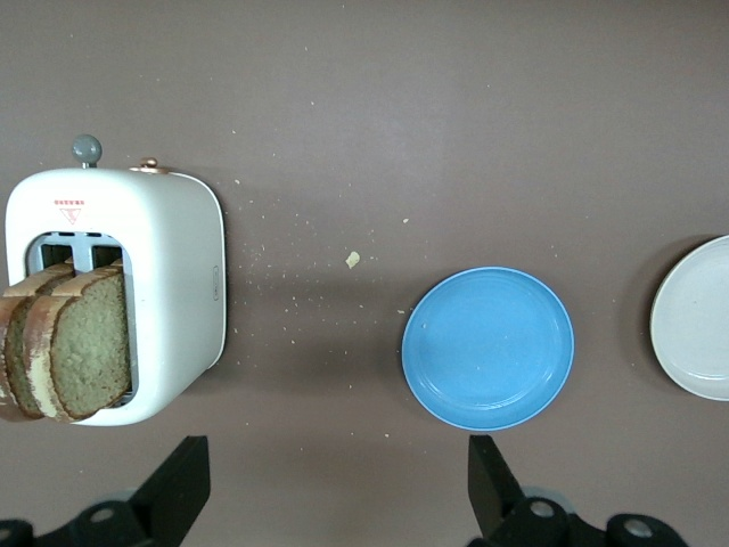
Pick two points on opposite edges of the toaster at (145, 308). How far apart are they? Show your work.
Real size ~ 21.5 cm
Edges: (78, 167), (184, 388)
Size in pixels = sqrt((184 - 78)**2 + (388 - 167)**2) = 245 px
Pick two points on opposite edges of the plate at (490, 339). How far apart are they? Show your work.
Real size ~ 19.8 cm
Edges: (402, 348), (573, 348)
Size in pixels = 573 - 402 = 171 px
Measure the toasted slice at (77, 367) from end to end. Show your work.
Real size ~ 10.4 cm
Edges: (70, 281), (82, 418)
Size in pixels = sqrt((82 - 70)**2 + (418 - 281)**2) = 138 px
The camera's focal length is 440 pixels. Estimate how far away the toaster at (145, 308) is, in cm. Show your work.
Distance = focal length * real size / size in pixels = 440 * 21.5 / 245 = 38.6 cm
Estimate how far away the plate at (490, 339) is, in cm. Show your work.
Distance = focal length * real size / size in pixels = 440 * 19.8 / 171 = 50.9 cm
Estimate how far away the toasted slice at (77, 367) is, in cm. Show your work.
Distance = focal length * real size / size in pixels = 440 * 10.4 / 138 = 33.2 cm
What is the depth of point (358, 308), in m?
0.527
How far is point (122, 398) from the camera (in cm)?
38.3
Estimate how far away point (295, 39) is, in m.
0.474
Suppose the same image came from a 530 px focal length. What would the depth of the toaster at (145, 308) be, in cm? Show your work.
Distance = focal length * real size / size in pixels = 530 * 21.5 / 245 = 46.5 cm
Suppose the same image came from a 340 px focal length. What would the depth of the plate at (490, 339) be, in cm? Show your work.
Distance = focal length * real size / size in pixels = 340 * 19.8 / 171 = 39.4 cm
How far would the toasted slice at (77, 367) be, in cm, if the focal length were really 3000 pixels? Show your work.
Distance = focal length * real size / size in pixels = 3000 * 10.4 / 138 = 226.1 cm
